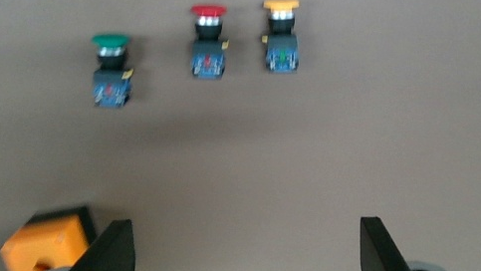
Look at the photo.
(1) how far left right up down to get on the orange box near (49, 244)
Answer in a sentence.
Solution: The move is 9 in to the left and 6 in down.
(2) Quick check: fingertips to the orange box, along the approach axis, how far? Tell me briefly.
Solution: About 10 in, forward only.
